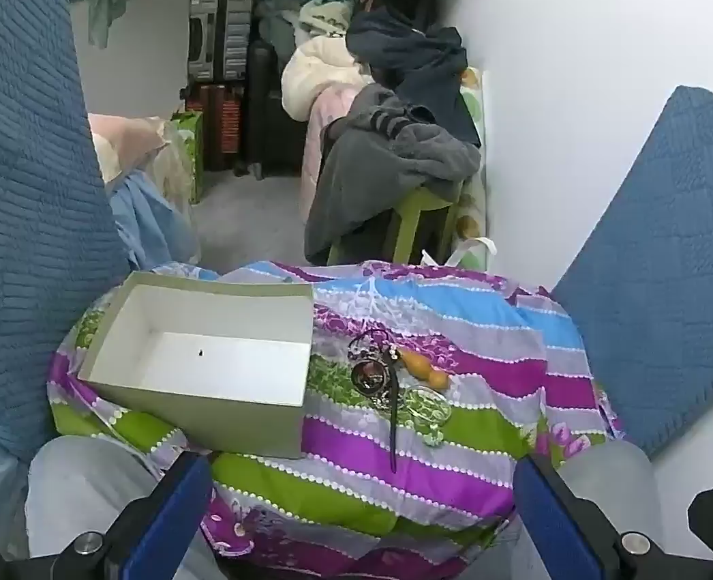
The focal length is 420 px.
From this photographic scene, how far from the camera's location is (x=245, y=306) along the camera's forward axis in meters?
0.51

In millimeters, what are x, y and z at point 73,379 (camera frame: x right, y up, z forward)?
(-287, -81, 347)

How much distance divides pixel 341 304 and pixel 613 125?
1.903ft

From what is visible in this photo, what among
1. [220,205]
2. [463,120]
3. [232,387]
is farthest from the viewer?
[220,205]

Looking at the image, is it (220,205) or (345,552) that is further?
(220,205)

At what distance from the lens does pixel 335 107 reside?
46.52 inches

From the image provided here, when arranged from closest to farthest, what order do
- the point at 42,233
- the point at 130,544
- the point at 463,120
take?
the point at 130,544 → the point at 42,233 → the point at 463,120

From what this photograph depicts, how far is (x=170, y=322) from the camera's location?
537 millimetres

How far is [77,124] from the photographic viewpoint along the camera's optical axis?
15.96 inches

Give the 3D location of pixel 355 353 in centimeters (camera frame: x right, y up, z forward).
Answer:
(-0.1, -8.5, 55.8)

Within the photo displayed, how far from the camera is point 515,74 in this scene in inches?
37.56

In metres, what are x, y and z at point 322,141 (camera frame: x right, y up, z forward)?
(-0.096, 0.420, 1.133)

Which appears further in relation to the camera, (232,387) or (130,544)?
(232,387)

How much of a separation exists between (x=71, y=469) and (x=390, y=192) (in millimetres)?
828

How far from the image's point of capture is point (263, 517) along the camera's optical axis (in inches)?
15.30

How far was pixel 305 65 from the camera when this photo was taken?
4.378 ft

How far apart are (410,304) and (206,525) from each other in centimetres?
42.5

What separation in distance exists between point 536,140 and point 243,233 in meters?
1.03

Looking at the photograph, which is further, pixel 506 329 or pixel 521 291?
pixel 521 291

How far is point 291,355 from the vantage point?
548 mm

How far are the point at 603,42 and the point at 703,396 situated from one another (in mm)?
652

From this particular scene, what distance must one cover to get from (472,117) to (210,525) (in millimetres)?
1188

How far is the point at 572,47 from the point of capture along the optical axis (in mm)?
702
